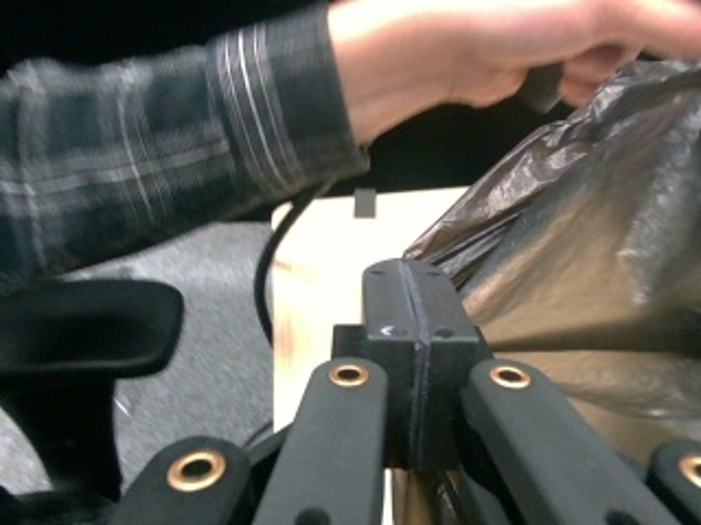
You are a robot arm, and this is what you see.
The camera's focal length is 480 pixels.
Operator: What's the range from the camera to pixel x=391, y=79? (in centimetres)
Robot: Roughly 21.4 centimetres from the viewpoint.
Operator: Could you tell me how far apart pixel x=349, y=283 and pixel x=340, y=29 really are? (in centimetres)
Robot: Roughly 19.9 centimetres in a straight line.
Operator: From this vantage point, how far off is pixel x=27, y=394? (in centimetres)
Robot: 36.0 centimetres.
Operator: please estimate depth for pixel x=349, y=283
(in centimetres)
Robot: Estimated at 36.7 centimetres.
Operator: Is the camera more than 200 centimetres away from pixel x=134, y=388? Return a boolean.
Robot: false
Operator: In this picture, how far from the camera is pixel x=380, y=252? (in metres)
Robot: Estimated at 0.395 metres.
